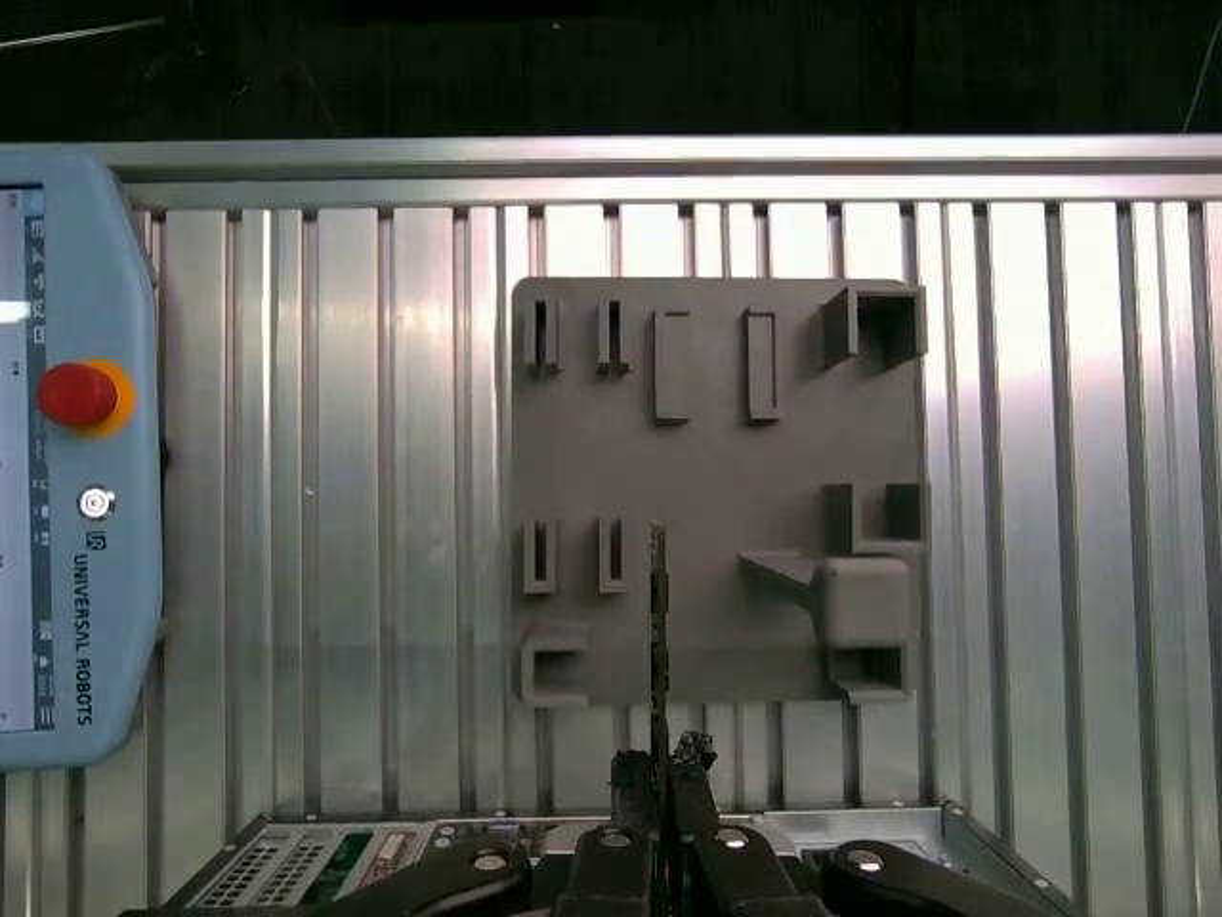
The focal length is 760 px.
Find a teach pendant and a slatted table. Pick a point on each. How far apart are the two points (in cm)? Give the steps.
Teach pendant: pixel (75, 574), depth ≈ 34.9 cm
Slatted table: pixel (344, 476), depth ≈ 38.6 cm
Gap in the image plane ≈ 12.2 cm
Depth gap = 38.6 - 34.9 = 3.7 cm
Distance = √(gap in the image plane² + depth gap²) = √(12.2² + 3.7²) = 12.7 cm
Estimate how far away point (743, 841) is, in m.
0.112
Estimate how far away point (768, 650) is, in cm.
38.4
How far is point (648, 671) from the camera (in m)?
0.382
